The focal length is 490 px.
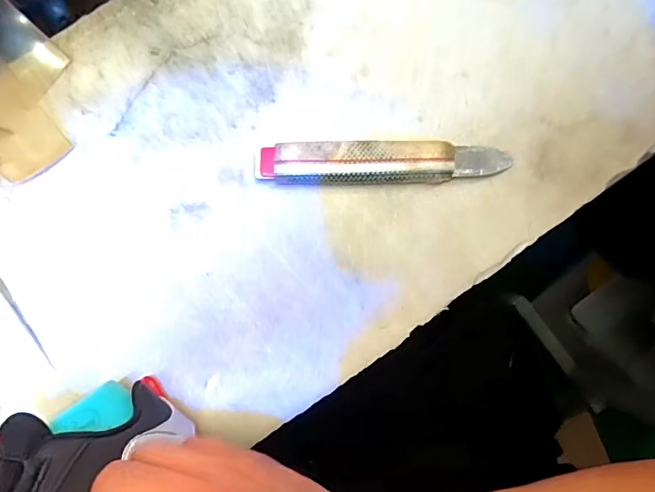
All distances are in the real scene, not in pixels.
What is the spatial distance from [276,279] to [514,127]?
0.19m

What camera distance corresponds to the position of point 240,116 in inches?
12.78

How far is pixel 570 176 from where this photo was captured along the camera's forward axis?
337 millimetres

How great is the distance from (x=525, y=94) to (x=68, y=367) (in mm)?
350

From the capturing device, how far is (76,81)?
0.32 metres

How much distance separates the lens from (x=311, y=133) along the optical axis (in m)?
0.32

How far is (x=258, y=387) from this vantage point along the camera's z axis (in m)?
0.32

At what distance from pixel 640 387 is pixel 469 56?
0.77m

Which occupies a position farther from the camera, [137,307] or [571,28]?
[571,28]

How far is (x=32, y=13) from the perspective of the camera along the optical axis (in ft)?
1.18

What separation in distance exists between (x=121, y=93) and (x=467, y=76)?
232mm

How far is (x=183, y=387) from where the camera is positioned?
310 millimetres

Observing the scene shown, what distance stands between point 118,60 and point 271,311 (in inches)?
7.69

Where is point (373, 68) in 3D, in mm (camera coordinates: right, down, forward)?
(31, -120, 335)

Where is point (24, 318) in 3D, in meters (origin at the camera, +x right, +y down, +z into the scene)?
(-0.196, 0.047, 0.308)

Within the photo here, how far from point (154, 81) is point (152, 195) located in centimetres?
7.6

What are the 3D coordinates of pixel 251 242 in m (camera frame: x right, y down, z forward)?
(-0.051, -0.002, 0.321)

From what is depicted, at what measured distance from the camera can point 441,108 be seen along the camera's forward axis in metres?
0.34

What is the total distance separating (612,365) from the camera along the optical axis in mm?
896
